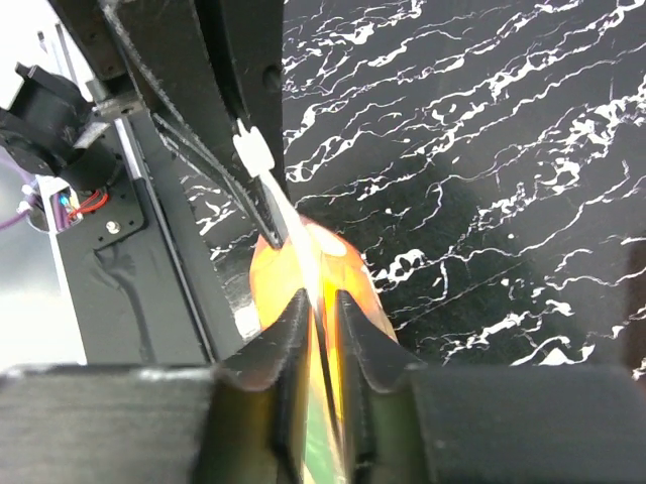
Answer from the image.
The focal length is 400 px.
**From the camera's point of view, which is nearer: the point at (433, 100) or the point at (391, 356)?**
the point at (391, 356)

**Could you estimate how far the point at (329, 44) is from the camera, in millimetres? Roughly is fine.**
approximately 514 millimetres

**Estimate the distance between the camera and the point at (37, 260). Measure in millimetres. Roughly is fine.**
approximately 467 millimetres

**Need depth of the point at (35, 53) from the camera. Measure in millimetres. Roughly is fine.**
approximately 584 millimetres

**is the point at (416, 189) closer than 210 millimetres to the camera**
no

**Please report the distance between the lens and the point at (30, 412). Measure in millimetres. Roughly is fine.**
approximately 31 millimetres

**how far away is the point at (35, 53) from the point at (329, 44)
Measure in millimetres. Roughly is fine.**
approximately 444 millimetres

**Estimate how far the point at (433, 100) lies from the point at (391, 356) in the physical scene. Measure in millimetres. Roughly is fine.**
approximately 442 millimetres

